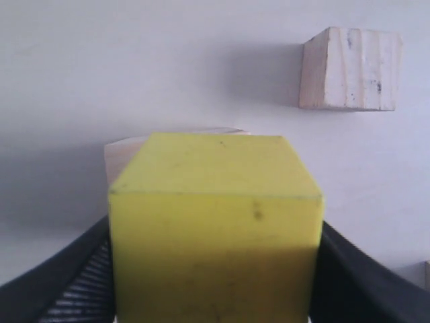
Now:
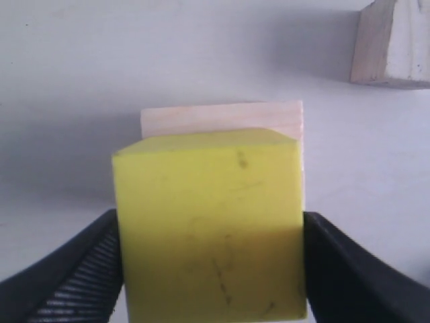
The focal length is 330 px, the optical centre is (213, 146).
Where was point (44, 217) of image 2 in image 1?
[13, 248]
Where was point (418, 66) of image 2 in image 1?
[351, 95]
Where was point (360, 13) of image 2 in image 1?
[304, 46]
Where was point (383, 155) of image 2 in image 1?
[332, 170]
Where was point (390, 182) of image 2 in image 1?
[339, 194]
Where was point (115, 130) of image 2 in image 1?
[81, 159]
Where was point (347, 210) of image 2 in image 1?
hidden
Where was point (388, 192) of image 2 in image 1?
[338, 204]
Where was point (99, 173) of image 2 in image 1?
[66, 201]
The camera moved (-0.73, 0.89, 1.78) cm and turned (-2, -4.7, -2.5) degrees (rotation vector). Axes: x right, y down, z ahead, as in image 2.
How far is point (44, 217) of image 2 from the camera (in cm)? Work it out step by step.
In image 1: (13, 248)
Lens distortion: small
Corrected for the turn = (13, 248) rotated by (2, 4.7, 2.5) degrees = (46, 224)
Parallax in y = 224 − 217 = 7 px, too small to triangulate
Estimated depth ≈ 25.0 cm
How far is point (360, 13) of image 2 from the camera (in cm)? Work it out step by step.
In image 1: (304, 46)
Lens distortion: small
Corrected for the turn = (304, 46) rotated by (2, 4.7, 2.5) degrees = (340, 35)
Parallax in y = 35 − 13 = 22 px
Pixels from centre = 35 − 146 = -111 px
Depth = (focal length × move down − pixels from centre × move ahead) / parallax = (330 × 0.89 − (-111) × 1.78) / 22 = (293.7 − (-197.58)) / 22 = 491.28 / 22 = 22.3 cm
